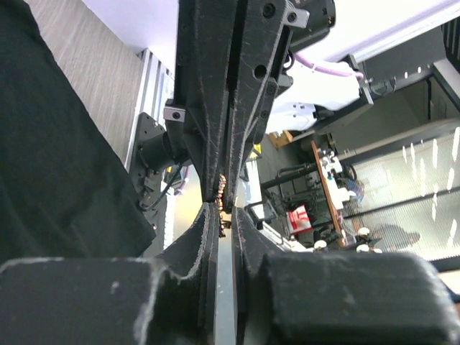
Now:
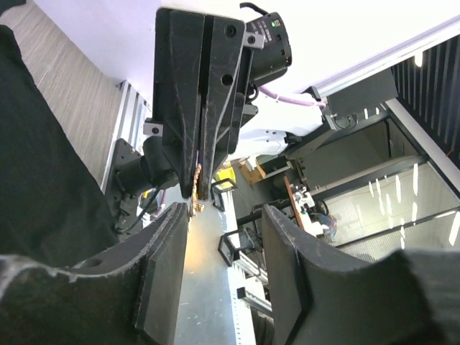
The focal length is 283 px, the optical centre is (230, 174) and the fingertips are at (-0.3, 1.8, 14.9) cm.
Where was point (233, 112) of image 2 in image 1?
[264, 101]
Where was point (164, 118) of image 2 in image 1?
[186, 105]
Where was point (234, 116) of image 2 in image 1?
[264, 105]
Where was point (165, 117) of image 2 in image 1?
[187, 104]
